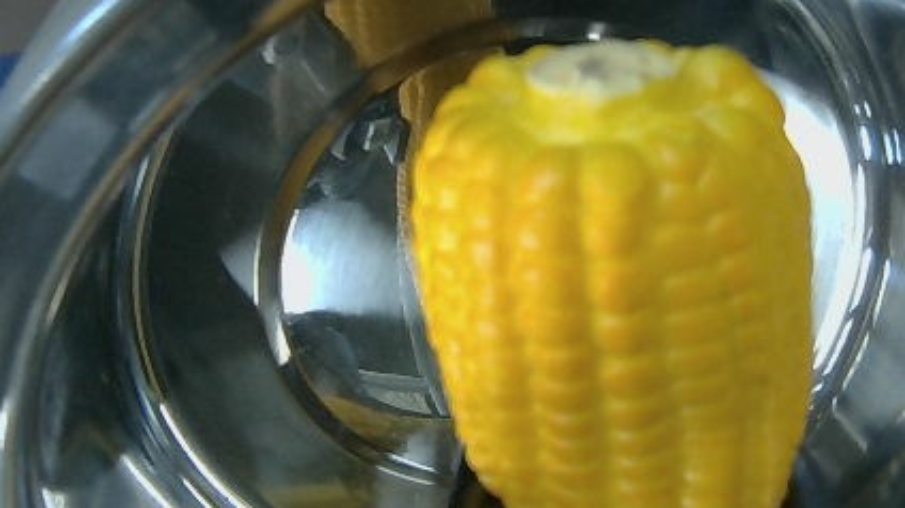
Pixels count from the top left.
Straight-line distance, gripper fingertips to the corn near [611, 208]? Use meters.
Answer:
Distance is 0.066 m.
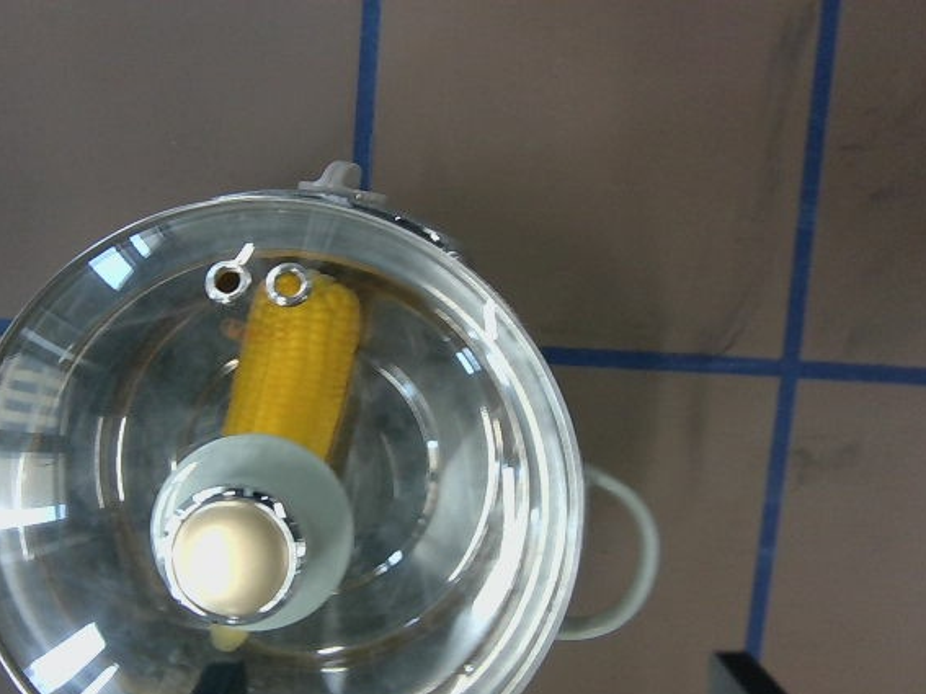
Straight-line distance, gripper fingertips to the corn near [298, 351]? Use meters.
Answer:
Distance is 0.191 m.
